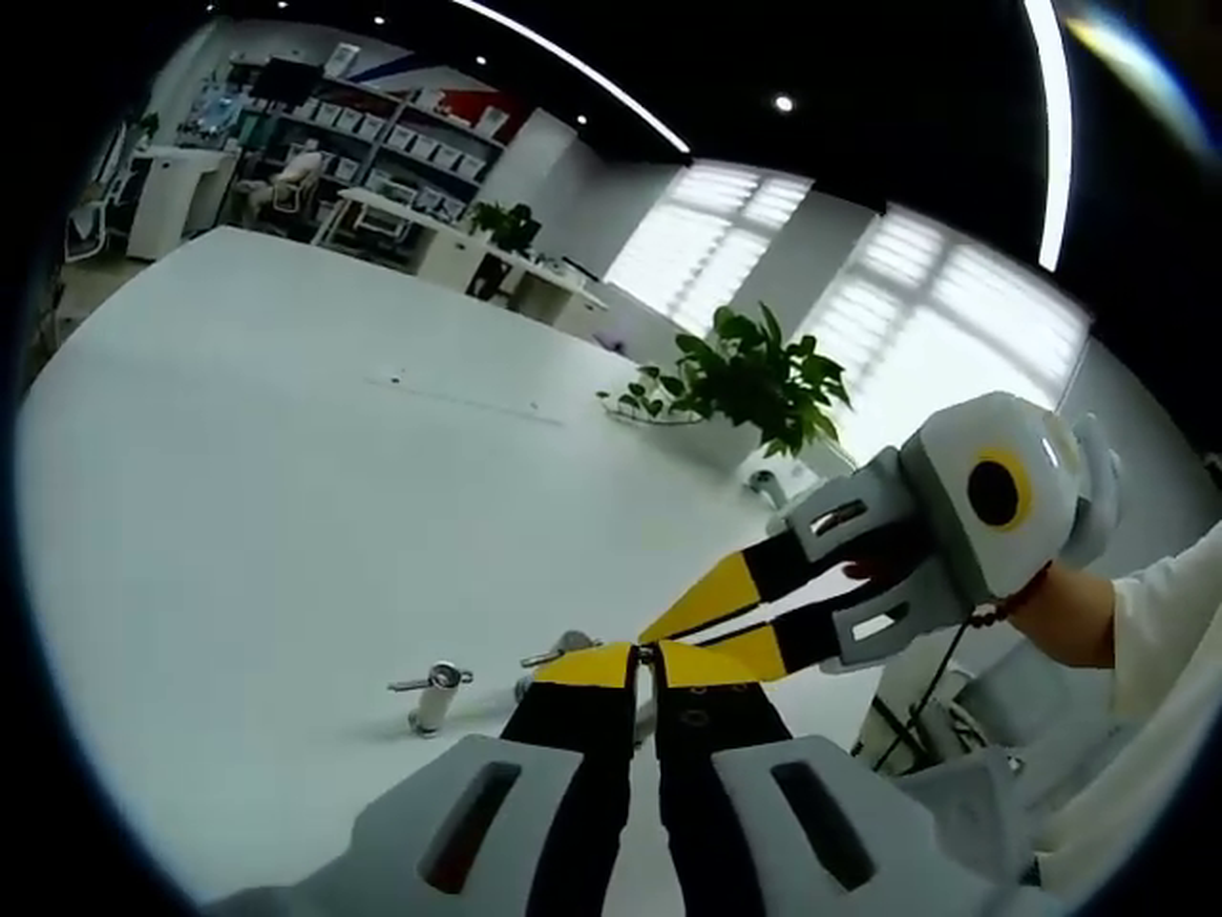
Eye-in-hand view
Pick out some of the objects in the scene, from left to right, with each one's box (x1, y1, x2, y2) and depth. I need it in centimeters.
1. white desk: [313, 189, 607, 340], 227.2 cm
2. small metal valve: [388, 661, 474, 737], 13.4 cm
3. green potted plant: [470, 201, 510, 241], 265.0 cm
4. small metal valve: [514, 630, 601, 703], 19.1 cm
5. green potted plant: [598, 304, 852, 468], 78.1 cm
6. white window blind: [607, 162, 810, 334], 333.0 cm

